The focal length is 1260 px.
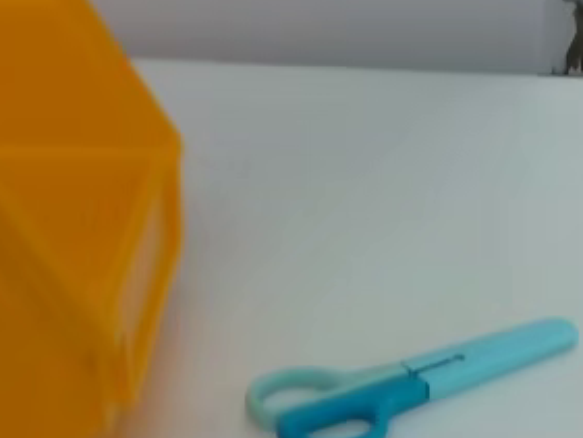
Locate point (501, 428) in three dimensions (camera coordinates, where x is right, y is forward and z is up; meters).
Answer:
(0.065, 0.389, -0.065)

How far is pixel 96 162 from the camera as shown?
0.440 metres

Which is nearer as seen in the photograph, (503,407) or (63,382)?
(63,382)

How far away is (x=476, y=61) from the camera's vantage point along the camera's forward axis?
74.0cm

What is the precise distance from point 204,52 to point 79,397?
437 mm

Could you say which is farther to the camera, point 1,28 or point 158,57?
point 158,57

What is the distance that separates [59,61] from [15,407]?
0.436 ft

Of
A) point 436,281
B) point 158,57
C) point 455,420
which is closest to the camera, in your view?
point 455,420

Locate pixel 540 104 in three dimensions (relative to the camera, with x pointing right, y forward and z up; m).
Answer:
(0.128, 0.650, 0.058)

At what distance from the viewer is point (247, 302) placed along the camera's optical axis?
1.531 ft

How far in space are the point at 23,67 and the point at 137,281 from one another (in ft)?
0.319

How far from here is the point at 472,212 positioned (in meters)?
0.534

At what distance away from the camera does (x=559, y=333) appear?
1.412 ft

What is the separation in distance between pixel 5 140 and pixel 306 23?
1.082ft

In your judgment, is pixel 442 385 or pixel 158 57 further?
pixel 158 57

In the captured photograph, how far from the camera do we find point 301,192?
1.831 feet

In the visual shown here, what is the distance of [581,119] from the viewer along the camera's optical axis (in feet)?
2.067

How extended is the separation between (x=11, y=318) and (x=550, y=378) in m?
0.182

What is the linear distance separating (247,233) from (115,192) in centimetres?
9.3

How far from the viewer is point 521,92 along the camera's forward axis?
66.7 centimetres

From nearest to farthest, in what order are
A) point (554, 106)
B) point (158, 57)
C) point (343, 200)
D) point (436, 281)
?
point (436, 281) < point (343, 200) < point (554, 106) < point (158, 57)

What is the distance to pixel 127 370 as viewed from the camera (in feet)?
1.135

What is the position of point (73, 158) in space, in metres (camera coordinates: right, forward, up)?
(-0.075, 0.441, 0.021)
